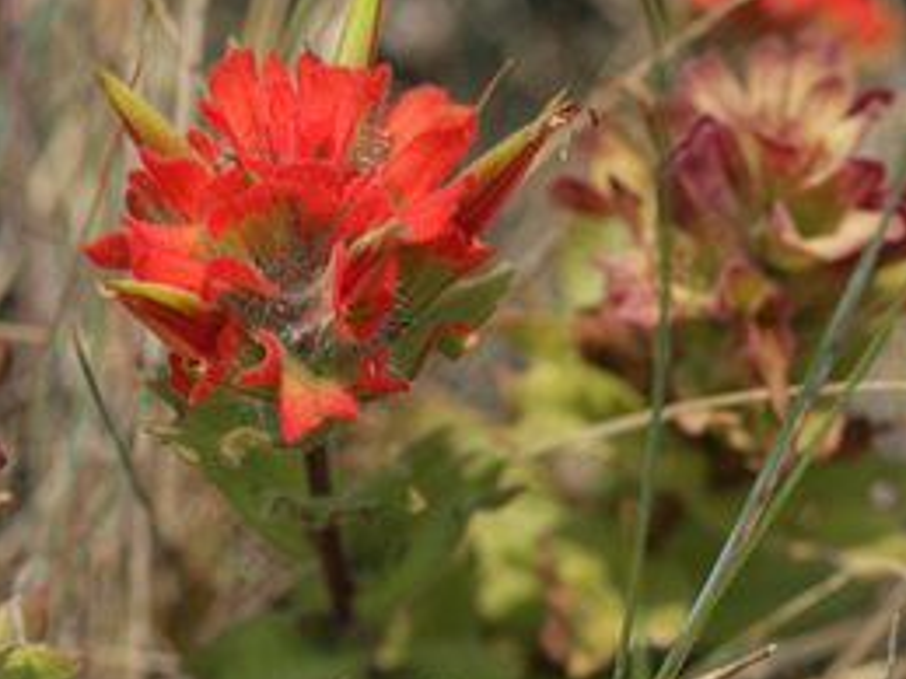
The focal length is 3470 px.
Prompt: What's the depth of the plant stem at column 330, row 537 in this frame (inches)?
Response: 14.7

